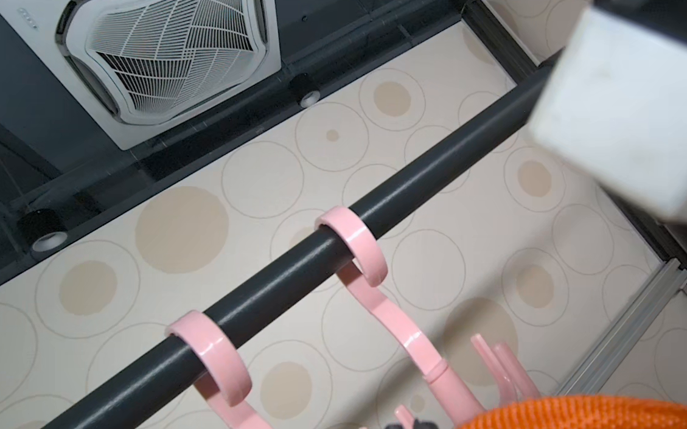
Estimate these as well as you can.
[request] Tell me if the spot at pixel (600, 125) is nearer to the camera than 90mm.
[reply] yep
[request] How far is it from the spot at pixel (122, 245) over to the spot at pixel (600, 125) in mm? Answer in a sentence.
[reply] Measured in 3D, the distance from the spot at pixel (122, 245) to the spot at pixel (600, 125) is 563mm.
[request] Can you tell how far the spot at pixel (561, 345) is from the camera in mm? Answer in a sentence.
[reply] The spot at pixel (561, 345) is at a depth of 521mm.
[request] What is the distance between the camera and the spot at pixel (444, 48) in mm? Answer in a sentence.
[reply] From the lens, the spot at pixel (444, 48) is about 647mm away.
[request] Could you estimate how far the spot at pixel (488, 53) is from the camera in mm? Answer in a sentence.
[reply] Seen from the camera, the spot at pixel (488, 53) lies at a depth of 653mm.
[request] i need the depth for the spot at pixel (122, 245)
I need it in mm. Answer in a sentence.
[reply] Along the camera's viewing axis, the spot at pixel (122, 245) is 531mm out.
[request] Work out how far the spot at pixel (214, 187) is from the camera's viewpoint. I need it in mm. Answer in a sentence.
[reply] The camera sees the spot at pixel (214, 187) at a depth of 557mm.
[request] For this image, determine the depth of the spot at pixel (24, 356). I need it in mm. Answer in a sentence.
[reply] The image puts the spot at pixel (24, 356) at a depth of 493mm.
